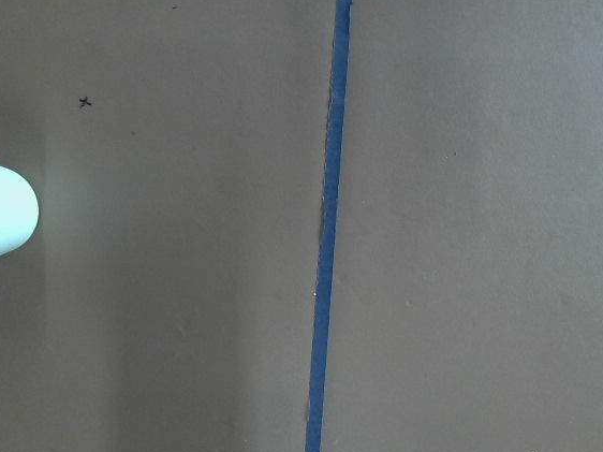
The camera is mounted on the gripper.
the spot at pixel 525,391 depth (from camera): 32.7cm
Distance (the spot at pixel 525,391, the spot at pixel 8,131): 38.3cm
the spot at pixel 299,414 distance to camera: 33.2cm
the spot at pixel 494,413 z-depth: 32.9cm
